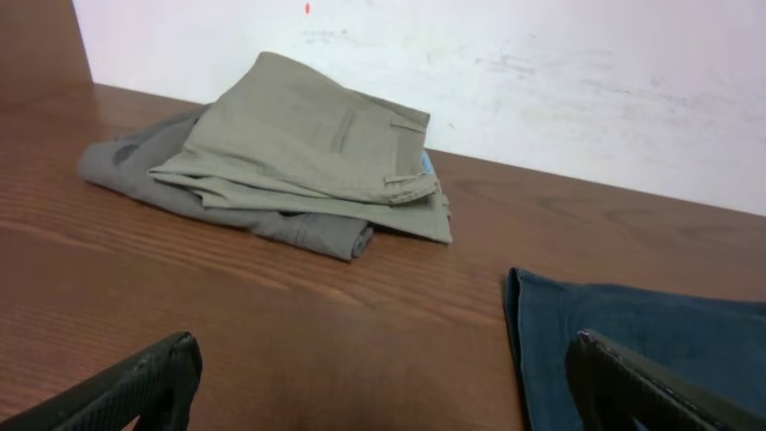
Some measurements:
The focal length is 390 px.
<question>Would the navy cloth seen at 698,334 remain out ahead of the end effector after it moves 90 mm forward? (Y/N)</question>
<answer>Y.</answer>
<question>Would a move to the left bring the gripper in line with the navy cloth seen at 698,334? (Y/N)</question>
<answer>N.</answer>
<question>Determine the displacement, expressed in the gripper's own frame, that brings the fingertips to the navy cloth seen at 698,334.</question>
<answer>273 mm right; 168 mm down; 186 mm forward.</answer>
